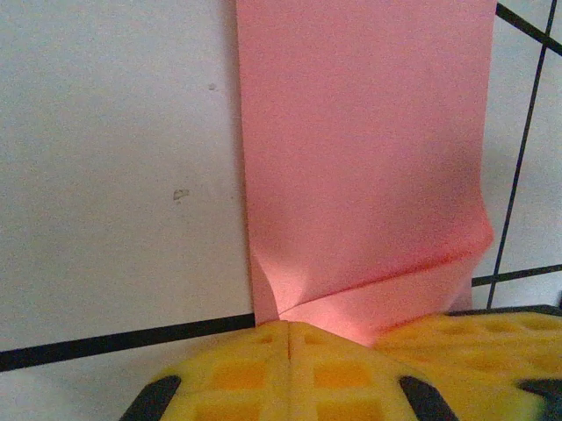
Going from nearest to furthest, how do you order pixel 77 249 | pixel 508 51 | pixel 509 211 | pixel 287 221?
1. pixel 77 249
2. pixel 287 221
3. pixel 508 51
4. pixel 509 211

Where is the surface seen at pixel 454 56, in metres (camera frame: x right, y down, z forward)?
(0.056, -0.050, 0.111)

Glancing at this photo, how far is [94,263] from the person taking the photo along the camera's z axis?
66 millimetres

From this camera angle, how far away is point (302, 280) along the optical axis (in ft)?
0.307

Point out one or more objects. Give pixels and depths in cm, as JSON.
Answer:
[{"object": "paper", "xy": [360, 158], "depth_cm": 9.7}]

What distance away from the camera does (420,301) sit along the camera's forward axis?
0.117 metres

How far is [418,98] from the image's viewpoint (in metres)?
0.105

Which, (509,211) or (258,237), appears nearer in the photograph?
(258,237)

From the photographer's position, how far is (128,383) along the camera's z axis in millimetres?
74

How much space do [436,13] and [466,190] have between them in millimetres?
62

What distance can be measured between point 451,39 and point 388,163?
0.150 feet

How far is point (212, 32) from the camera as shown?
0.070 metres

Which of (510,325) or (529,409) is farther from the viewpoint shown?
(510,325)

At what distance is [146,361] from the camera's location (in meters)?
0.075

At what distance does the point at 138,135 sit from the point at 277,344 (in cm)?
5.2

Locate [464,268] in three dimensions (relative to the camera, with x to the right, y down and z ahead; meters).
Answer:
(0.071, 0.021, 0.132)

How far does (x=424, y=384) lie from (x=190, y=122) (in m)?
0.067

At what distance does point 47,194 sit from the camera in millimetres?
60
